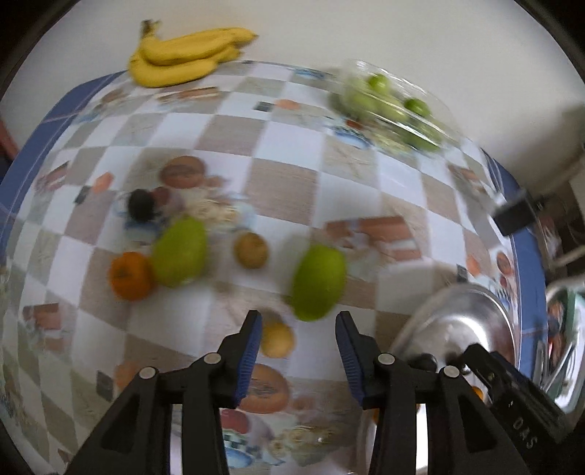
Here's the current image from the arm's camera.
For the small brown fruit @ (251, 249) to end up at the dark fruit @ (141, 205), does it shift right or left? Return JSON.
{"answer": "left"}
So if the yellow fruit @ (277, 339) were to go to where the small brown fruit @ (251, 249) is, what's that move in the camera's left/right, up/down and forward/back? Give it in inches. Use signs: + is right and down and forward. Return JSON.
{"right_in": -0.7, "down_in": -2.3, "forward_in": 0.6}
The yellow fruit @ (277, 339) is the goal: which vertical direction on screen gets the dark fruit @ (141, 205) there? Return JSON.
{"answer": "down"}
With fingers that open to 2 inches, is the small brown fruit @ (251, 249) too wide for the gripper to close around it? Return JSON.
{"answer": false}
